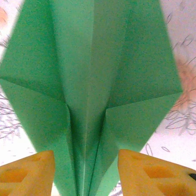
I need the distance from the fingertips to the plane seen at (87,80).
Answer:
Close to 47 millimetres.
